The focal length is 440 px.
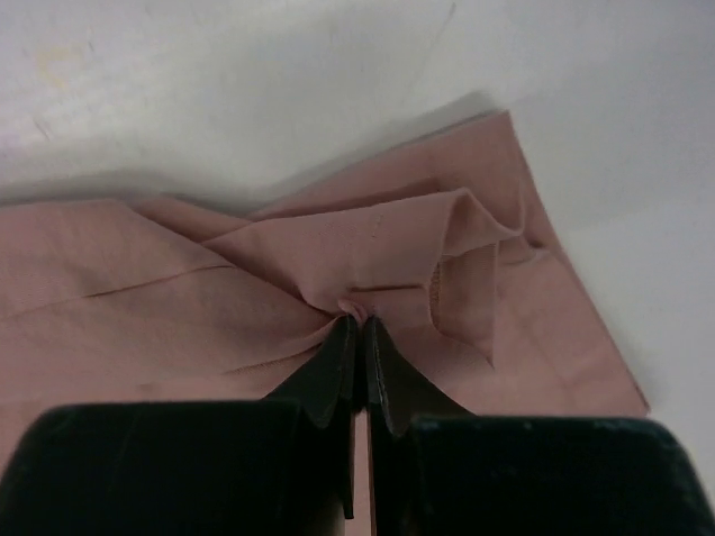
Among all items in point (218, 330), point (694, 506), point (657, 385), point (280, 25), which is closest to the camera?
point (694, 506)

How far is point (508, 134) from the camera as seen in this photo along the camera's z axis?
0.147m

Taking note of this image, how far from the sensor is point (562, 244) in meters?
0.171

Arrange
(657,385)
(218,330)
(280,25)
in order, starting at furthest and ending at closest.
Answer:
(657,385) → (218,330) → (280,25)

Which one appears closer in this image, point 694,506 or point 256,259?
point 694,506

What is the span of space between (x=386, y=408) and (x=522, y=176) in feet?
0.365

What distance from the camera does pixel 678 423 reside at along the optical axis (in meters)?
0.214

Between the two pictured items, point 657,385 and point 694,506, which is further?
point 657,385

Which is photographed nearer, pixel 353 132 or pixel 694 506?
pixel 694 506

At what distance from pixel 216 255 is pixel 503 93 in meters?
0.113

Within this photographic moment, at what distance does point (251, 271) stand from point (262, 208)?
0.024 m

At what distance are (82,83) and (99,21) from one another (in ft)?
0.067

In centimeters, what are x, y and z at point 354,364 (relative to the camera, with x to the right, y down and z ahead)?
(-0.1, 2.3, 10.6)

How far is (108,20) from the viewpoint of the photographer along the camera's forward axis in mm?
138

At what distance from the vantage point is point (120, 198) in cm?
16.3

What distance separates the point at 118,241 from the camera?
0.155 metres

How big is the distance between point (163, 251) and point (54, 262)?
0.040 metres

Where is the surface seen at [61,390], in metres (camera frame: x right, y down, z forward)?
(-0.117, 0.049, 0.175)

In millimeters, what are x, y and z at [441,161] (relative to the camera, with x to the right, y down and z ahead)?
(28, -36, 149)

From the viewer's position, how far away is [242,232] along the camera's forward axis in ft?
0.512

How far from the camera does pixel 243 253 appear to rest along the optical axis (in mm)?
158

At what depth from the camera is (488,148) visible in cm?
14.8

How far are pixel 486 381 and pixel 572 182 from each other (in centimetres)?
8.6
